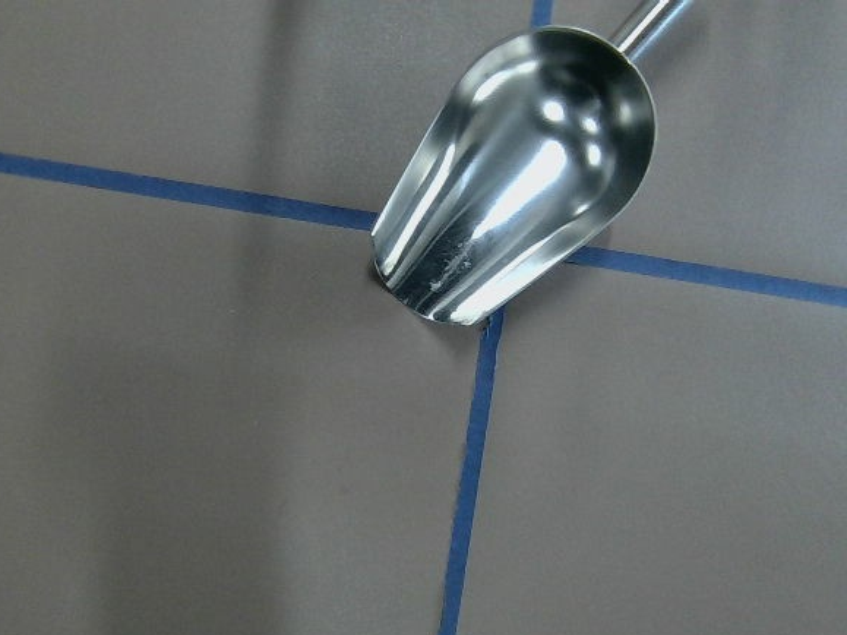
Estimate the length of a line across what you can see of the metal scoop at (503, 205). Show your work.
Real size ≈ 14.7 cm
Edges: (434, 319), (605, 41)
Size in pixels = √((605 − 434)² + (319 − 41)²) = 326 px
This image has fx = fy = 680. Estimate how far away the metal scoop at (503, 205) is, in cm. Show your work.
Distance = focal length × real size / size in pixels = 680 × 14.7 / 326 = 30.7 cm
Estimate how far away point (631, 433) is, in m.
0.349
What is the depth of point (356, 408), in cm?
34.5
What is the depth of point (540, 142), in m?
0.324
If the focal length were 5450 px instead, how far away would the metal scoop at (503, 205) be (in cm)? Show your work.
Distance = focal length × real size / size in pixels = 5450 × 14.7 / 326 = 245.8 cm
